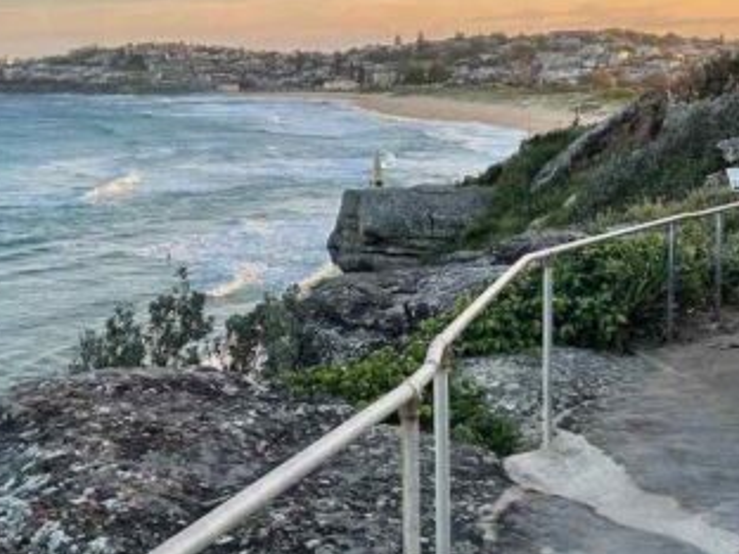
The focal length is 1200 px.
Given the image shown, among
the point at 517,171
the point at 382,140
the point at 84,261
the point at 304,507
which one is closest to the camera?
the point at 304,507

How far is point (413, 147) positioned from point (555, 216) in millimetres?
48238

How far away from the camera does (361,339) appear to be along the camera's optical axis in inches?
424

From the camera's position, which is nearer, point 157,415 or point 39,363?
point 157,415

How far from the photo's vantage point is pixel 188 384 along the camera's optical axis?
22.2ft

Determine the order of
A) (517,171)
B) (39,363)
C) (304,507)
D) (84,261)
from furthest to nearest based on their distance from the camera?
(84,261) → (517,171) → (39,363) → (304,507)

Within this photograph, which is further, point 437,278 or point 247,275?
point 247,275

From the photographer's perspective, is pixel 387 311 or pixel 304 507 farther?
pixel 387 311

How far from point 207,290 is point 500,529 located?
23374 mm

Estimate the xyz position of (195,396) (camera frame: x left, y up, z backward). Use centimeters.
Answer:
(95, -66, -661)

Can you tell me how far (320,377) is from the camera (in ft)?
25.8

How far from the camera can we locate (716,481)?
5.78 m

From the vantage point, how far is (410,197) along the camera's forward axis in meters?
25.1

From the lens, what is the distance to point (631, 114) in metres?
25.9

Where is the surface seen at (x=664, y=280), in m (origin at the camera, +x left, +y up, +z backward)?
(-2.19, -0.03, -8.84)

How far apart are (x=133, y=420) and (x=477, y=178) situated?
82.0 feet

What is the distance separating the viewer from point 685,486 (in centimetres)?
572

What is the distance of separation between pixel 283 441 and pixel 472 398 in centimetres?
134

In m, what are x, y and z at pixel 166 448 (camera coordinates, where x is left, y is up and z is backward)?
(0.97, -0.82, -5.80)

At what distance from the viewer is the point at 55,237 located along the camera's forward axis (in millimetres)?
37955

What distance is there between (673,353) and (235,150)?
6660cm

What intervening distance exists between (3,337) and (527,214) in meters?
10.7

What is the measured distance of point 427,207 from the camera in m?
25.0
